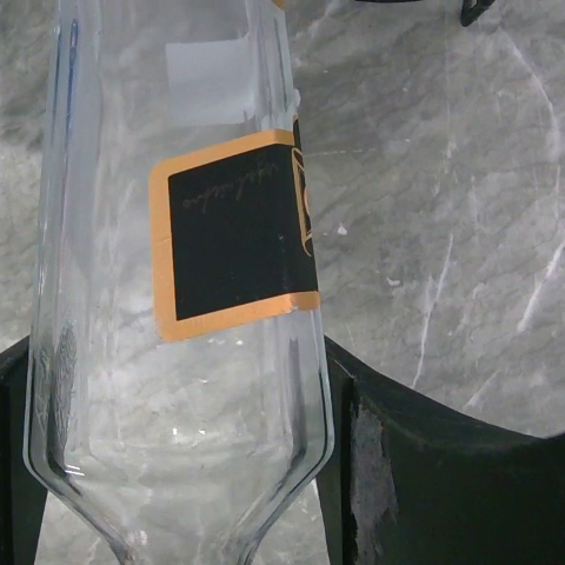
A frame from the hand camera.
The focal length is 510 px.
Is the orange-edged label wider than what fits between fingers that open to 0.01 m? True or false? True.
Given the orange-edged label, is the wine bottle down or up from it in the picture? Down.
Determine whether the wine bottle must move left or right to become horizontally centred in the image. Right.
